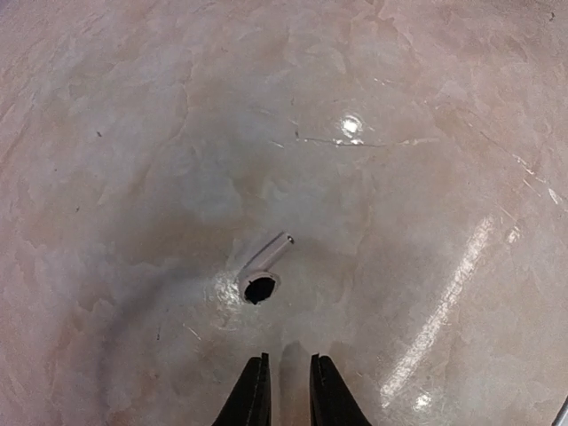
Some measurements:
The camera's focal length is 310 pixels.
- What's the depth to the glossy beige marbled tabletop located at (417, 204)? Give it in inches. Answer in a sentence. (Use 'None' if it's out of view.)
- It's 5.2 in away.
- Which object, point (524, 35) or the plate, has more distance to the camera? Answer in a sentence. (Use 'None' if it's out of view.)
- None
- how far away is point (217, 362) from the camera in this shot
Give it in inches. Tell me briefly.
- Roughly 4.7 in from the viewpoint.
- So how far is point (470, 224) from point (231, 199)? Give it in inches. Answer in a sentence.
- I'd say 4.3 in.
